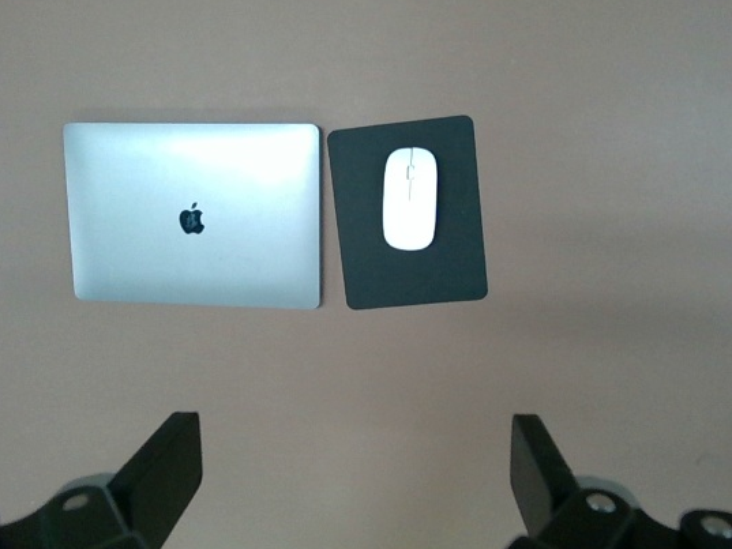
> For a two-finger grasp, how wide is the white mouse at (409,170)? No need to be exact.
~0.06 meters
> I'm curious how long the white mouse at (409,170) is. No need to be exact.
~0.11 meters
